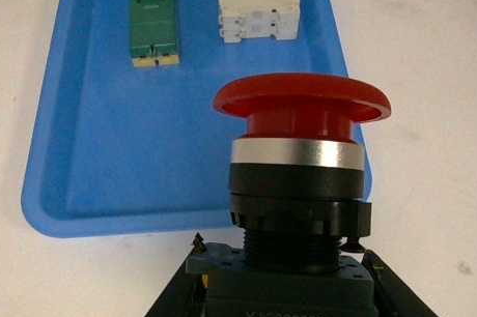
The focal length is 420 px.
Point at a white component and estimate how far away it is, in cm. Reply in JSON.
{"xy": [259, 4], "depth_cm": 38.2}
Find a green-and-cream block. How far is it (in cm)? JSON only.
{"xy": [150, 4], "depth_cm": 38.9}
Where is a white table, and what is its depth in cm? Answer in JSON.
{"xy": [470, 41], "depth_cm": 41.8}
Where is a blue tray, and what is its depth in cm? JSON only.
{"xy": [97, 166], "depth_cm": 34.5}
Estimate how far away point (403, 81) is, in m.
0.39
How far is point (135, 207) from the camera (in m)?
0.33
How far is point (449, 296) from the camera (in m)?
0.30
